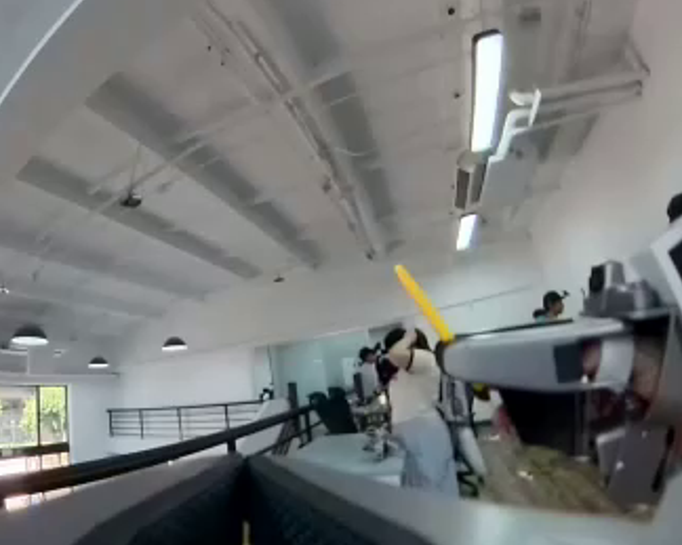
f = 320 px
camera to point (45, 108) distance pls
Use cm.
64
Estimate the camera's range to point (337, 81). Use cm.
258
Not the pixel distance, the real one: how far is point (91, 413) from point (102, 306)? Use cm.
265
What depth would a depth sensor at the camera report for point (400, 217)? Use cm.
526
From the camera's point of view, which is nearer: point (91, 413) or point (184, 110)?
point (184, 110)
I want to know how far point (102, 306) is from the camera. Use cm.
524
